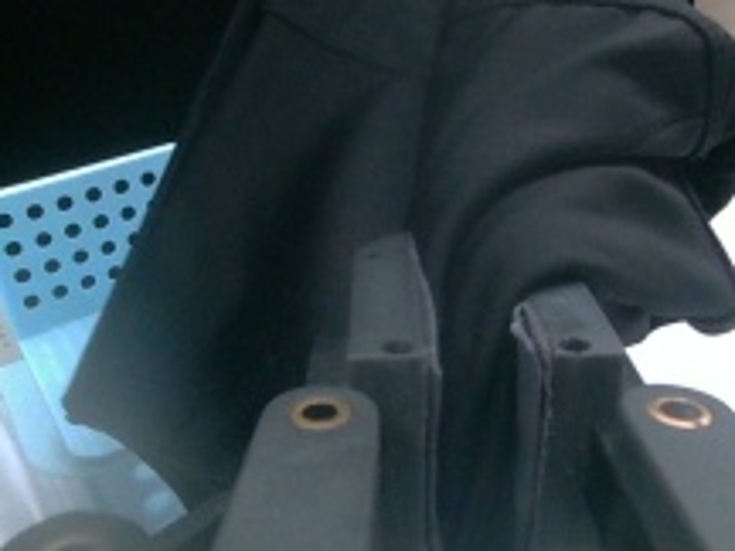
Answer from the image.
- depth of the spot at <423, 8>
No need to be exact.
- Approx. 16 centimetres.
- Find the depth of the spot at <199, 154>. No need to be exact.
- Approx. 17 centimetres.
- How far into the scene is the spot at <250, 358>, counting from the camera? No need to be exact.
- Approx. 18 centimetres.
- Tell me how far into the scene the spot at <117, 124> sits, measured from the camera. No need to be exact.
- Approx. 103 centimetres.
